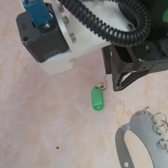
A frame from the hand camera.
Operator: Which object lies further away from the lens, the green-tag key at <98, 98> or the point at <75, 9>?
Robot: The green-tag key at <98, 98> is more distant.
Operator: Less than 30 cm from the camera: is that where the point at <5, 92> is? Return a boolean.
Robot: False
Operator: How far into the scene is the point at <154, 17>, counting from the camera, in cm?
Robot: Around 15.3 cm.
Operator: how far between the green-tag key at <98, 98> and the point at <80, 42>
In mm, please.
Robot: Roughly 197 mm.
